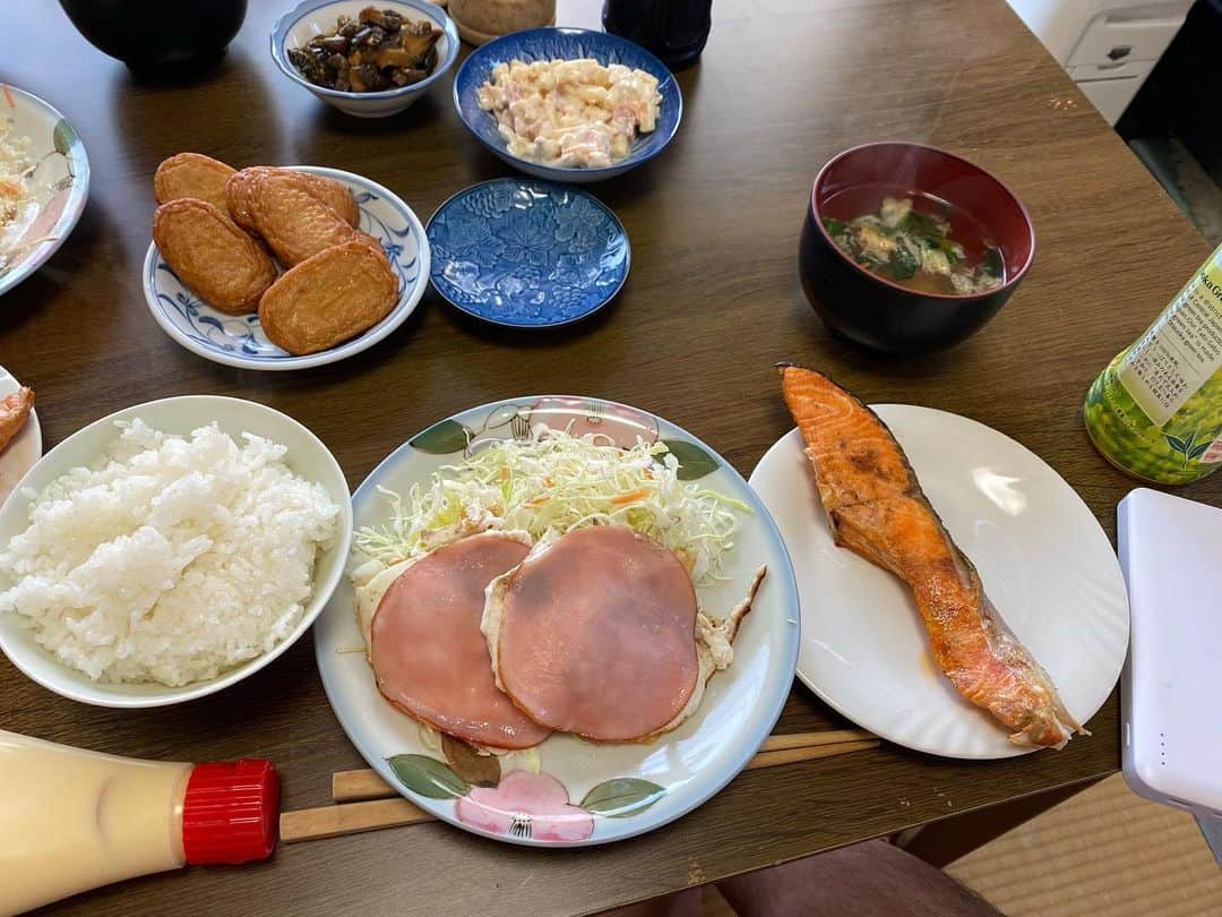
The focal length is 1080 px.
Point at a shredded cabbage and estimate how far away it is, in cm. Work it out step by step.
Position in the image: (561, 500)
Opposite edges: (360, 530), (748, 507)
Size in pixels = sqrt((748 - 360)**2 + (530 - 507)**2) = 389 px
Actual size ~ 20.3 cm
Distance from the camera = focal length * actual size / size in pixels = 1080 * 20.3 / 389 = 56.4 cm
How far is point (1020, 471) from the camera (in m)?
0.61
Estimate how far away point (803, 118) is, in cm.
83.6
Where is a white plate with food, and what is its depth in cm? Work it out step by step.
Position in the image: (560, 620)
Opposite edges: (315, 635), (794, 613)
Size in pixels = sqrt((794 - 315)**2 + (635 - 613)**2) = 480 px
Actual size ~ 22.9 cm
Distance from the camera = focal length * actual size / size in pixels = 1080 * 22.9 / 480 = 51.5 cm
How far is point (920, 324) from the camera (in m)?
0.62
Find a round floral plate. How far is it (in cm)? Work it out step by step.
Position in the image: (567, 763)
Opposite edges: (351, 737), (794, 591)
Size in pixels = sqrt((794 - 351)**2 + (737 - 591)**2) = 466 px
Actual size ~ 21.4 cm
Distance from the camera = focal length * actual size / size in pixels = 1080 * 21.4 / 466 = 49.6 cm
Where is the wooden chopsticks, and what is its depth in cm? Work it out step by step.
Position in the image: (397, 812)
Opposite edges: (280, 822), (876, 738)
Size in pixels = sqrt((876 - 280)**2 + (822 - 738)**2) = 602 px
Actual size ~ 27.2 cm
Distance from the camera = focal length * actual size / size in pixels = 1080 * 27.2 / 602 = 48.8 cm
